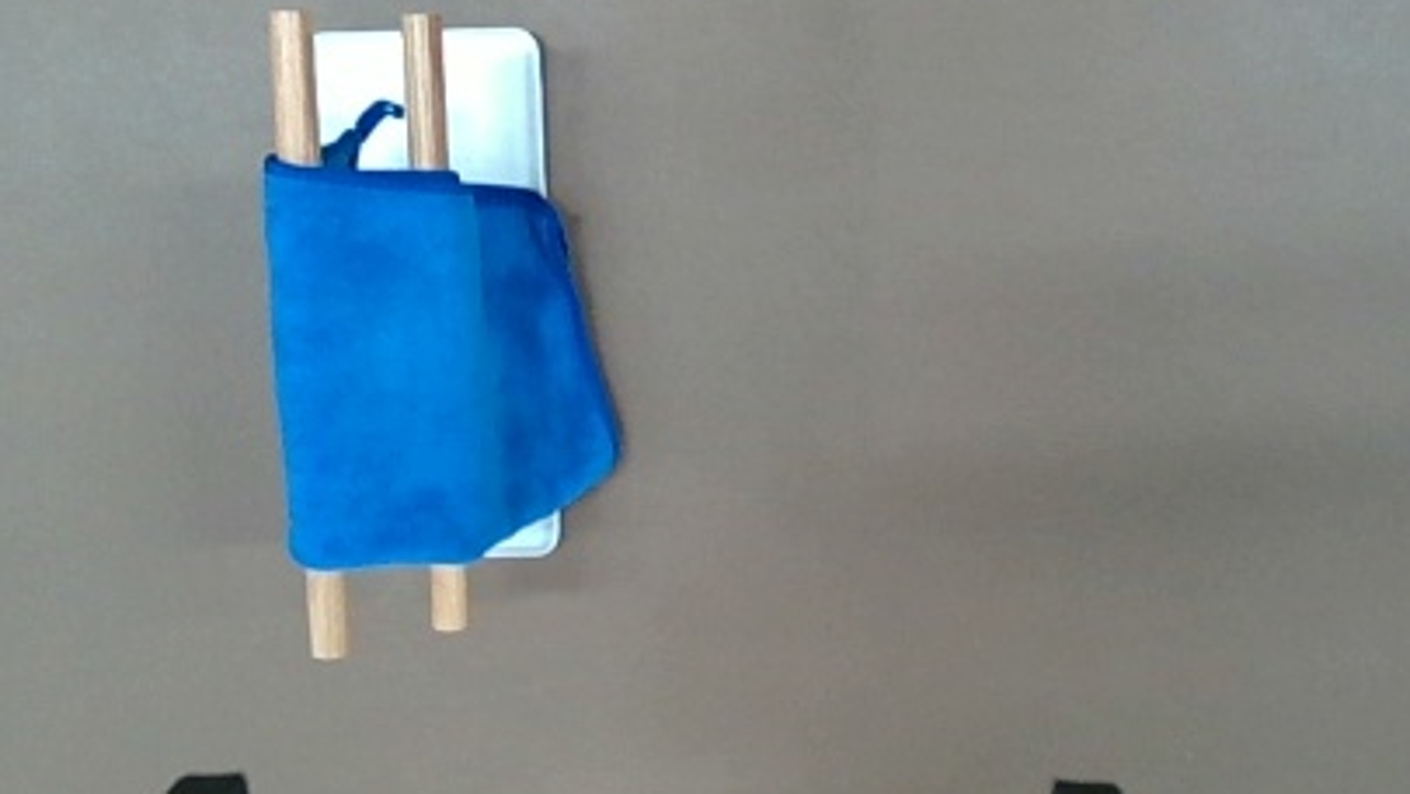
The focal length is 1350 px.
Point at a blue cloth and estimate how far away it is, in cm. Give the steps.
Location: (440, 391)
Edges: (428, 172), (459, 560)
Apparent span = √((459 - 428)² + (560 - 172)²) = 389 px
Physical span ≈ 15.1 cm
Depth = focal length · physical span / apparent span = 1350 · 15.1 / 389 = 52.4 cm
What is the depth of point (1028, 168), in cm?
61.8
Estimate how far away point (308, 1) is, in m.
0.609
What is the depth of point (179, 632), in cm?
65.3
